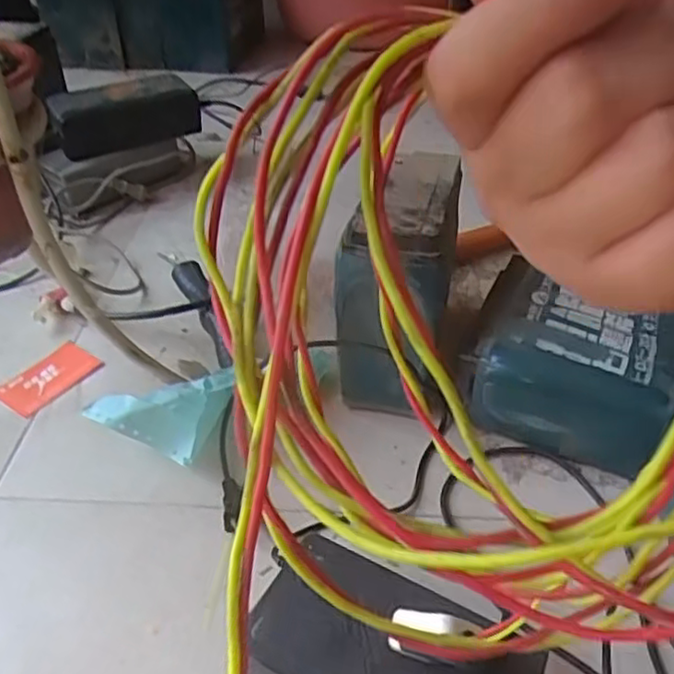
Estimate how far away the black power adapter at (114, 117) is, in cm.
89.6
